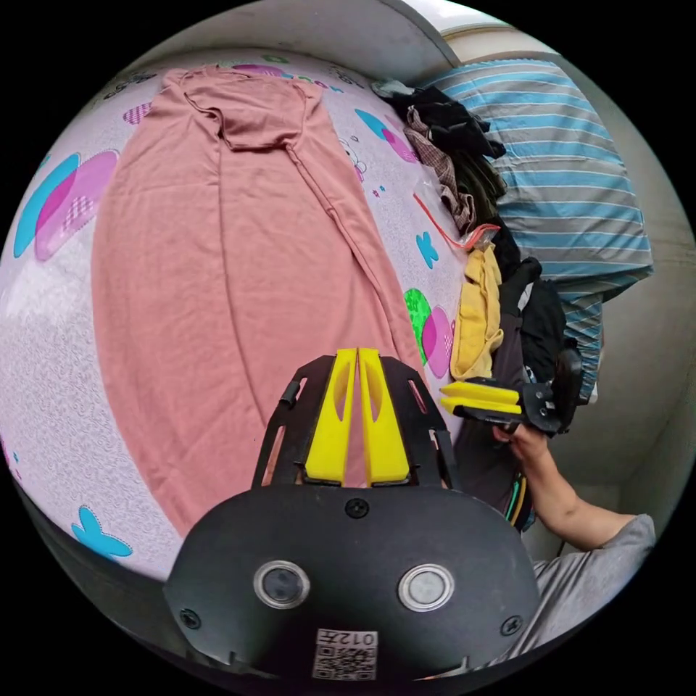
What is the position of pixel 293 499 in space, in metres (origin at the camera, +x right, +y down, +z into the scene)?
(-0.017, 0.042, 0.048)

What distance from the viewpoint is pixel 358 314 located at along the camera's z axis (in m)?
0.249

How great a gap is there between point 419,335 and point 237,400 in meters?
0.289

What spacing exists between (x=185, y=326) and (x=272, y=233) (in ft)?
0.416

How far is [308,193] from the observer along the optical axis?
0.214 metres

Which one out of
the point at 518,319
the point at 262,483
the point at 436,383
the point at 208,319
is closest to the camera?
the point at 262,483

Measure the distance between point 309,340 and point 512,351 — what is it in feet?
1.811

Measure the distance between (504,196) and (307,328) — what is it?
1.038 metres

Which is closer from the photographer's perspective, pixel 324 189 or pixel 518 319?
pixel 324 189

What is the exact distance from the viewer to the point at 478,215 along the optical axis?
20.23 inches

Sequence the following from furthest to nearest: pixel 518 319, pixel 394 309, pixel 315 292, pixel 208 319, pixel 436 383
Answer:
1. pixel 518 319
2. pixel 436 383
3. pixel 394 309
4. pixel 315 292
5. pixel 208 319

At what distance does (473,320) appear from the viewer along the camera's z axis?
0.435 meters

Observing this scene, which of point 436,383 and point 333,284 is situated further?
point 436,383

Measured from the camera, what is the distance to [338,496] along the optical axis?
4.9 centimetres

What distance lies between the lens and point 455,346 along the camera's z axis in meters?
0.407

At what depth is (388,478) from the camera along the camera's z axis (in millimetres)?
61

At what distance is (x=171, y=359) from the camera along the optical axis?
126 millimetres

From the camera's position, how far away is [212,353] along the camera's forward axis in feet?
0.488

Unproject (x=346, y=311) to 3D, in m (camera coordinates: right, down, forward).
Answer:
(-0.008, -0.050, 0.238)

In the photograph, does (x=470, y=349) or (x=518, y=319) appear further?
(x=518, y=319)

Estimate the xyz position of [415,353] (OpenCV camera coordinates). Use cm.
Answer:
(9.5, 0.0, 30.2)

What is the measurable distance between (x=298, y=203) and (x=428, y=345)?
0.303 meters

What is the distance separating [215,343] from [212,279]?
0.057 metres
